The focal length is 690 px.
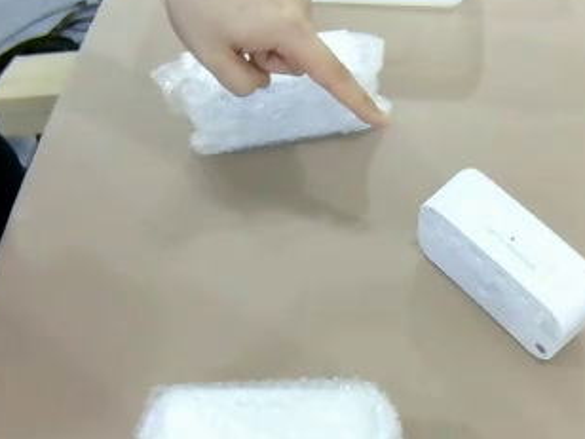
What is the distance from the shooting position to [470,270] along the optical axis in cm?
47.5

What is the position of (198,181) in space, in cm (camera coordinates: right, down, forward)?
(-8.0, -3.3, 58.5)

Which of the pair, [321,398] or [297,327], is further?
[297,327]

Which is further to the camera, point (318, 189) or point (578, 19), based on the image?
point (578, 19)

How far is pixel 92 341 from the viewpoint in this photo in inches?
19.95

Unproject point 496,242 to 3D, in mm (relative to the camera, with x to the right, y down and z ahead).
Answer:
(135, 13, 445)

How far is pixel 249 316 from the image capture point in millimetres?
508

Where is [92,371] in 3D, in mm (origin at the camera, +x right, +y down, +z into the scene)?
(-150, 111, 493)

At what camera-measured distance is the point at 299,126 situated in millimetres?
578

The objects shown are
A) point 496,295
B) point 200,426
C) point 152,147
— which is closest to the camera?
point 200,426

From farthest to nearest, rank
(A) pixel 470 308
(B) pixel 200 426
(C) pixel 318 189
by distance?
(C) pixel 318 189
(A) pixel 470 308
(B) pixel 200 426

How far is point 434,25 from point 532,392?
0.387 metres

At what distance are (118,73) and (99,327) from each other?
0.926 feet

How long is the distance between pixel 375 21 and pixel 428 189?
0.710 feet

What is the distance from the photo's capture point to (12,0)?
7.425 ft

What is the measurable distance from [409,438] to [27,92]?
59.40 inches

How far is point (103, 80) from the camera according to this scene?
2.196ft

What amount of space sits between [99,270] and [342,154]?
0.224 metres

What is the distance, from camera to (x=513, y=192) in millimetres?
553

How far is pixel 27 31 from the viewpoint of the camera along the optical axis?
84.40 inches

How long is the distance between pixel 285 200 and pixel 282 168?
3.4cm

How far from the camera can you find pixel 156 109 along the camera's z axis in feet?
2.094

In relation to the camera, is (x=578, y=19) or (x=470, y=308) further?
(x=578, y=19)
